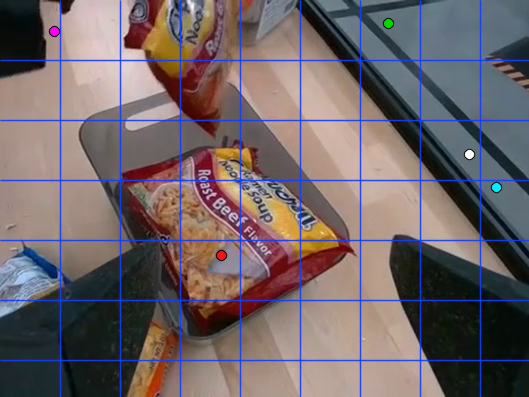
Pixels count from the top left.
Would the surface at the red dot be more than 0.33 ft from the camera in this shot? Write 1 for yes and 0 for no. 1
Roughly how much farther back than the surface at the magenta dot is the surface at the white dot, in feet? 4.0 ft.
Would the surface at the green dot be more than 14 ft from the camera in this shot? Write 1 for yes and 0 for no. 0
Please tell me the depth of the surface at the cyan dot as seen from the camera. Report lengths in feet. 5.1 ft.
